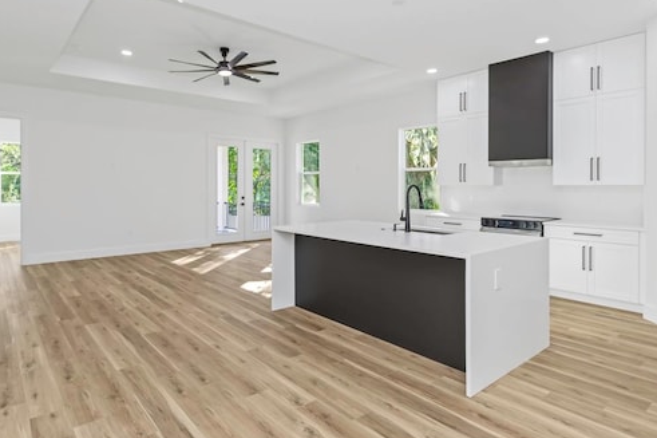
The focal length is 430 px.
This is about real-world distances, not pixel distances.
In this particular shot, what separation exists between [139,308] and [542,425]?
361 centimetres

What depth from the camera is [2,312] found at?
419cm

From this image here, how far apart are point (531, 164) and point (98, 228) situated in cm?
673

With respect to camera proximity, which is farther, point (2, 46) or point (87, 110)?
point (87, 110)

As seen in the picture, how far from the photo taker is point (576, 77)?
15.7ft

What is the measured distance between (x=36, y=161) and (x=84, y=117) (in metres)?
1.03

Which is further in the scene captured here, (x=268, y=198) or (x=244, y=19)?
(x=268, y=198)

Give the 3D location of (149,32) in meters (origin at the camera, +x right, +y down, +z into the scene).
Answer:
(-2.11, -2.18, 4.92)

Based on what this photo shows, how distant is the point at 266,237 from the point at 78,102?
456 cm

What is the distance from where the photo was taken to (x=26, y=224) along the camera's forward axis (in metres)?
6.52

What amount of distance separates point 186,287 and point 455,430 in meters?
3.79

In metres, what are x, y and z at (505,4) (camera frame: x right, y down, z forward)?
(1.49, -1.81, 3.62)

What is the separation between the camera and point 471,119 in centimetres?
578

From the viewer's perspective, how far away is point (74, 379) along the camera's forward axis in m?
2.76

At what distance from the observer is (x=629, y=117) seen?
14.5ft

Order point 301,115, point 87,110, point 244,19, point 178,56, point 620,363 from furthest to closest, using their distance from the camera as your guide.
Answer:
point 301,115 → point 87,110 → point 178,56 → point 244,19 → point 620,363

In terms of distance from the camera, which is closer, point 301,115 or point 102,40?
point 102,40

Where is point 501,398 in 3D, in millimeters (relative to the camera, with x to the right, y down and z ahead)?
(999, 1038, 2579)

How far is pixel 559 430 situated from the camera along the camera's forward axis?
2258 mm

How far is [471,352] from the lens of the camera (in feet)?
8.49

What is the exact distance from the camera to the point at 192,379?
2.79m

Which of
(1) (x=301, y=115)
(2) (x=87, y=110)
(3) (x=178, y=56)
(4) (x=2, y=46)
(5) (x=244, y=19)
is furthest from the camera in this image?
(1) (x=301, y=115)

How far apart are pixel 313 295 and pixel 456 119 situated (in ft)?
10.9
